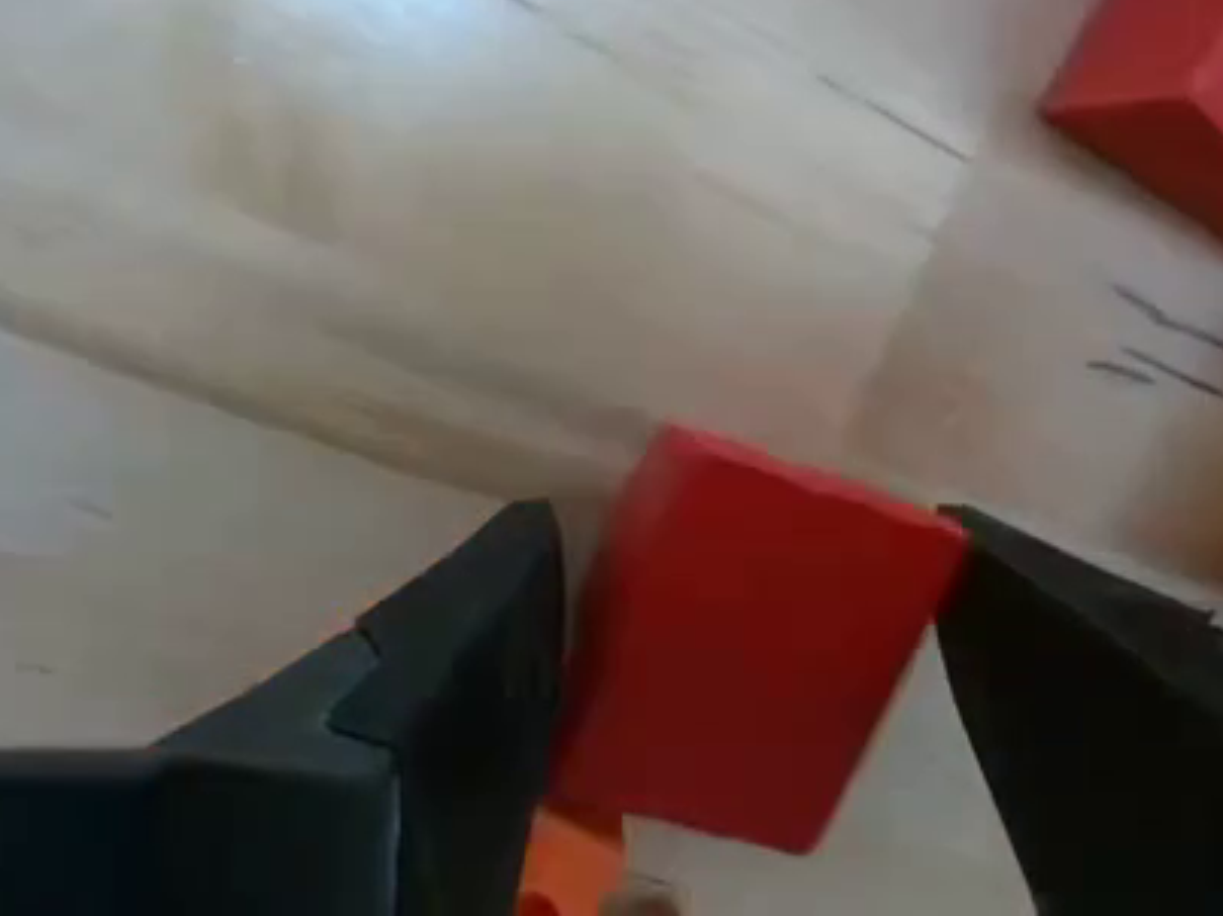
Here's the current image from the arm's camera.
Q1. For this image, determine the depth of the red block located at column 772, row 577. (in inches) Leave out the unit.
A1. 3.5

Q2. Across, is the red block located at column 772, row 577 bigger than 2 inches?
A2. no

